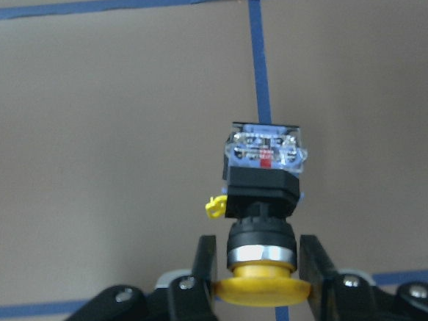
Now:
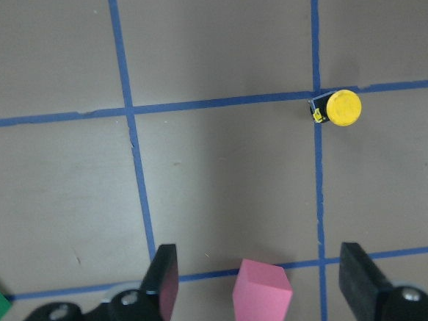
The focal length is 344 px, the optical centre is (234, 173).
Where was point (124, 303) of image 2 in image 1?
on the gripper
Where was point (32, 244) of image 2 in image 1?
out of view
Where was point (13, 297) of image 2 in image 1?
out of view
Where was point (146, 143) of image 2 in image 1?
out of view
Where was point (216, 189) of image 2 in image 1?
out of view
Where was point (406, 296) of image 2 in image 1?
on the gripper
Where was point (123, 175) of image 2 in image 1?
out of view
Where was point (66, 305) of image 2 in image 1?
on the gripper
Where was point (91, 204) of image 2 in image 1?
out of view
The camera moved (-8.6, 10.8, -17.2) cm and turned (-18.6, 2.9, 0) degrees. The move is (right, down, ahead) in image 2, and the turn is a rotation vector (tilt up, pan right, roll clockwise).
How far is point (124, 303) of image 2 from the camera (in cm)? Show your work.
Same point in image 1: it moves with the camera, so can't triangulate
Depth ≈ 10.3 cm
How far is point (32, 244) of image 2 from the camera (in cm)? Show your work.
Same point in image 1: out of view, so can't triangulate
Depth ≈ 45.9 cm
